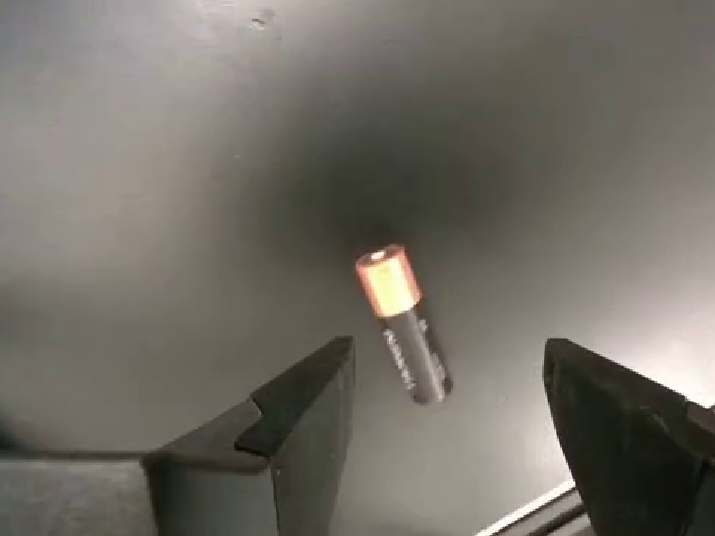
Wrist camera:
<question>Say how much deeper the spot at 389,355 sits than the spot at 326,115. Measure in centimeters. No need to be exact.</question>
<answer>Roughly 3 cm farther from the camera.</answer>
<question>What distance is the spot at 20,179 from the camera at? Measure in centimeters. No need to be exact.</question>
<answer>14 cm, roughly.</answer>
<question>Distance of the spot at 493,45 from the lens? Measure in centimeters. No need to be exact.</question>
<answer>The depth is 13 cm.</answer>
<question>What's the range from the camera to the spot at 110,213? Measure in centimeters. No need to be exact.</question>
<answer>That's 15 cm.</answer>
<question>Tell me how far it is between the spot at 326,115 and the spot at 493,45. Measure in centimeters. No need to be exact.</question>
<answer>About 5 cm, straight-line.</answer>
